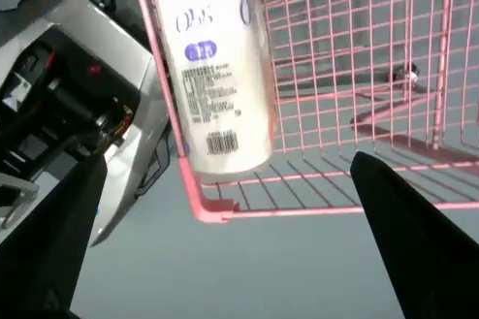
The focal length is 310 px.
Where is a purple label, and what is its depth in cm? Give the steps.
Pixel: (200, 51)
Edge pixels: (185, 53), (216, 48)
Size in the image = √((216 − 185)² + (53 − 48)²) = 31 px
True size ≈ 2.3 cm
Distance = focal length × true size ÷ size in the image = 310 × 2.3 ÷ 31 = 23.0 cm
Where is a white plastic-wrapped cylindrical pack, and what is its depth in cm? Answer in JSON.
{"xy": [215, 38], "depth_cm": 22.4}
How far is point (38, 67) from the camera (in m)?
0.78
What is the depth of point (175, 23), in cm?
22.6
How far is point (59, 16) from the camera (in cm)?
68.9
